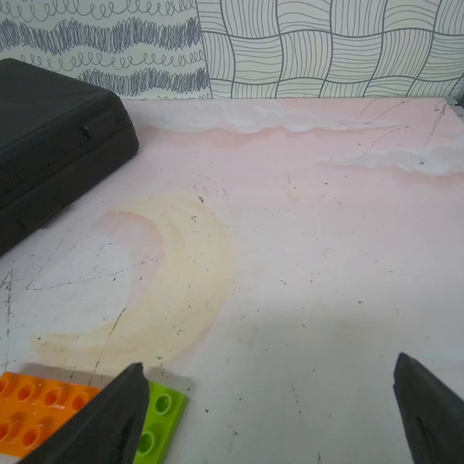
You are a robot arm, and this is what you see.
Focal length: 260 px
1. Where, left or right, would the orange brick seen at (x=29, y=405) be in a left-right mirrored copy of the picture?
Right
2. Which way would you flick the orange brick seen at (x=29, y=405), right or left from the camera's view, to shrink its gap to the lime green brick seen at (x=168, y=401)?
Right
